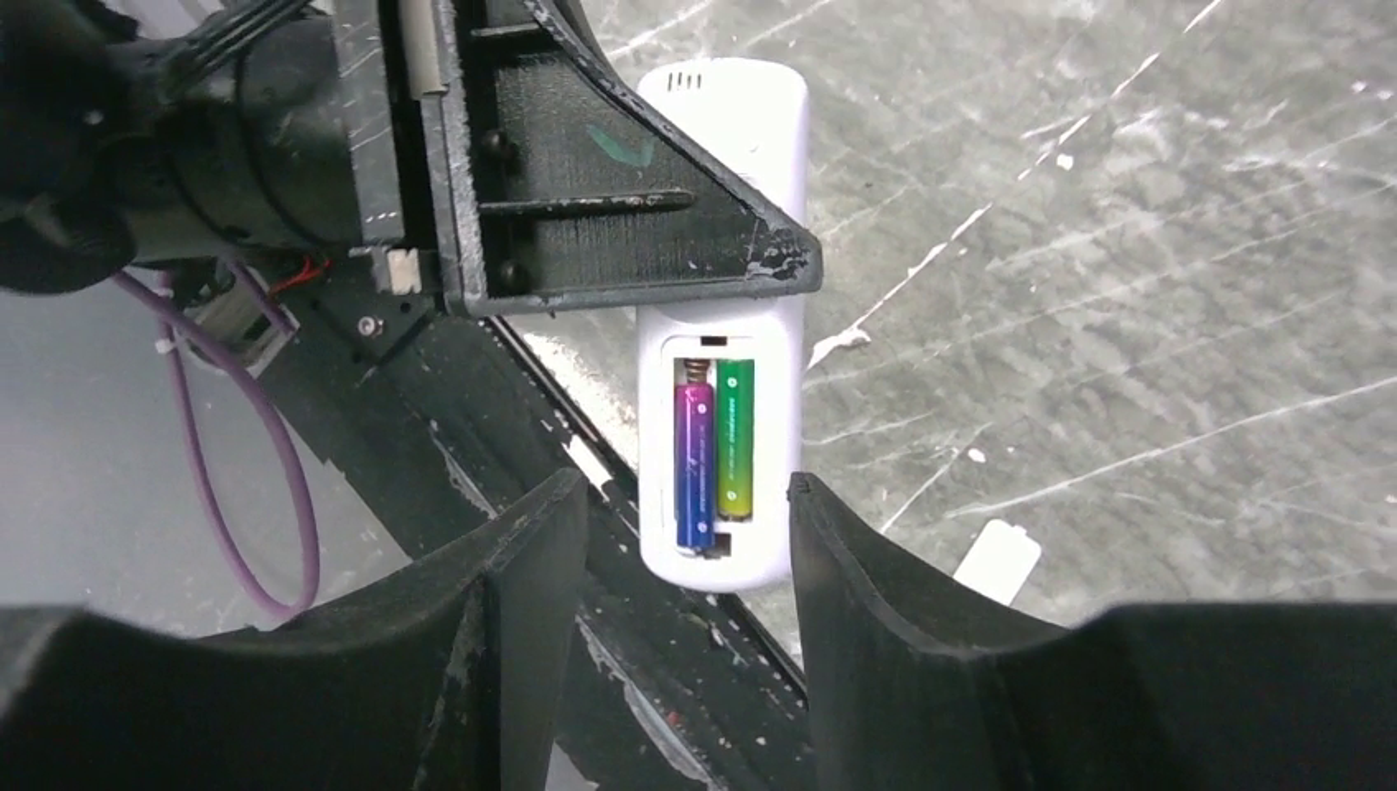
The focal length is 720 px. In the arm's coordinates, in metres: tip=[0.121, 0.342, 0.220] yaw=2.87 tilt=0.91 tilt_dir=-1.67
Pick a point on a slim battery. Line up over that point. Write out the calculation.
Slim battery: at (735, 369)
Where the gripper would land: (725, 466)
Offset right in the image ~ 0.003 m
Offset up in the image ~ 0.025 m
Image right, in the arm's axes = (cos(yaw), sin(yaw)) = (cos(2.87), sin(2.87)) = (-0.963, 0.268)
Image up, in the arm's axes = (-sin(yaw), cos(yaw)) = (-0.268, -0.963)
Move = offset right * image right + offset up * image up = 0.003 * (-0.963, 0.268) + 0.025 * (-0.268, -0.963) = (-0.010, -0.023) m
Goal = tip + move = (0.121, 0.342) + (-0.010, -0.023) = (0.111, 0.319) m
Distance to move = sqrt((-0.010)**2 + (-0.023)**2) = 0.025 m
Lined up already (within 0.02 m)? 0.025 >= 0.02, so no
